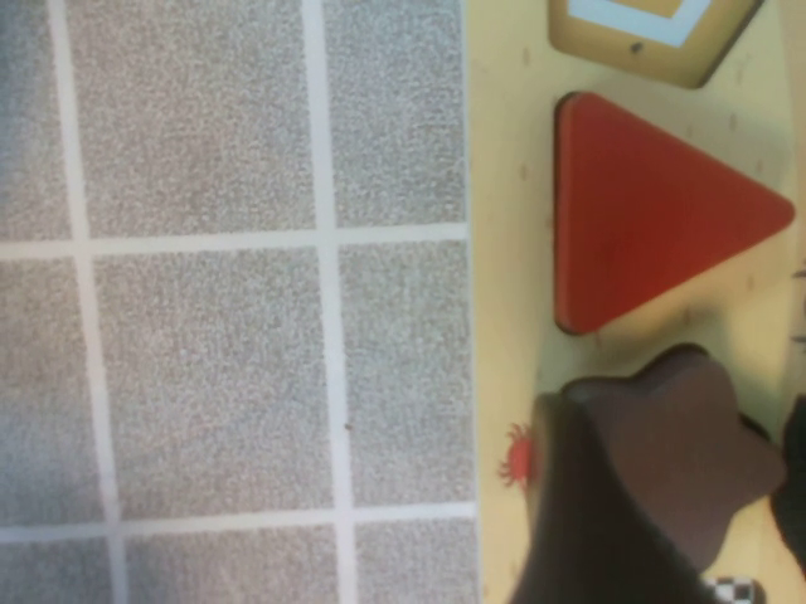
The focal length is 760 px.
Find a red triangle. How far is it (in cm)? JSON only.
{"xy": [650, 210], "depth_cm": 11.2}
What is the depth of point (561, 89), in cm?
11.5
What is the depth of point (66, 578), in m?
0.131
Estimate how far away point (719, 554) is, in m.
0.120
